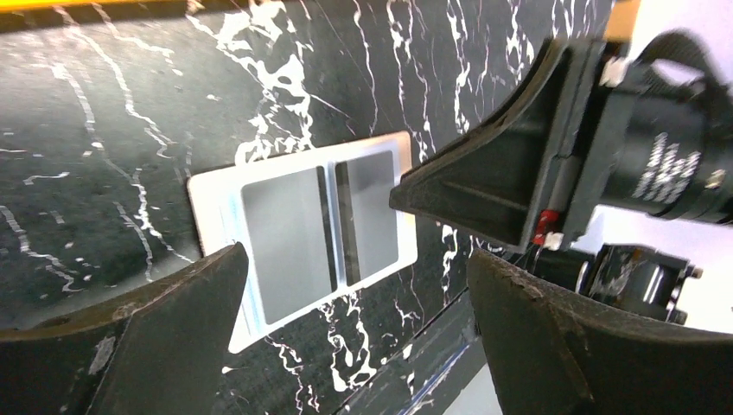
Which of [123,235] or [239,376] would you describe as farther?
[239,376]

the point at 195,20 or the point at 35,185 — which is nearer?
the point at 35,185

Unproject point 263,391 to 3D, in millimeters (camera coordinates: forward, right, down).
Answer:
(240, -62, 116)

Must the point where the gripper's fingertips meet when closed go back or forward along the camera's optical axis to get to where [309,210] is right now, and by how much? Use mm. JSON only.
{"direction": "forward", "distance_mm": 75}

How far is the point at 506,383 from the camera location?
0.11 meters

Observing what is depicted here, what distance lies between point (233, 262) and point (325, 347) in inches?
6.10

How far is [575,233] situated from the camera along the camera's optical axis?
178 millimetres

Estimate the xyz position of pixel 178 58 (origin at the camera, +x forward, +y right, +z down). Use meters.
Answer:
(0.172, -0.084, -0.071)

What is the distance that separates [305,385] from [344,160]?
16.0 centimetres

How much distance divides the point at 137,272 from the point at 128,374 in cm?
11.9

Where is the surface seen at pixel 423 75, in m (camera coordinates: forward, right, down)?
(0.279, 0.048, -0.101)

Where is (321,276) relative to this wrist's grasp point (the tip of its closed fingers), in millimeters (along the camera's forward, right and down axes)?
(90, -22, 24)

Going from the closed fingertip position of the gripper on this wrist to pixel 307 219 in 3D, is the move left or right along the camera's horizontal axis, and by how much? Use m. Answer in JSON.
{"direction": "left", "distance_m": 0.029}

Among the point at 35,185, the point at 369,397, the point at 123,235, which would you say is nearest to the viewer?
the point at 35,185

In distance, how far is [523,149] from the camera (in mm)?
182

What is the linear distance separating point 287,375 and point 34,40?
0.22 metres

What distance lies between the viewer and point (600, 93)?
154 millimetres

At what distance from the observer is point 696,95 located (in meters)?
0.16

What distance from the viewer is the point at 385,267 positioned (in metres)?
0.28

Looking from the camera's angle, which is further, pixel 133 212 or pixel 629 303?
pixel 629 303

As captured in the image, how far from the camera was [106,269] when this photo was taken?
6.67 inches

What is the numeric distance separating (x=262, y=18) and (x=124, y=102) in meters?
0.08

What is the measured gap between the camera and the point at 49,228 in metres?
0.15

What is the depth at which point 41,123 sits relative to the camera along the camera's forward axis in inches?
5.72

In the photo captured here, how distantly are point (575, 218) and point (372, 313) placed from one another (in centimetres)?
17.0

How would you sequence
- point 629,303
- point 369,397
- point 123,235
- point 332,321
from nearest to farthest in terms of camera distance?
point 123,235 < point 332,321 < point 369,397 < point 629,303

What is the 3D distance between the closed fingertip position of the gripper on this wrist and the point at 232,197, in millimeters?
81
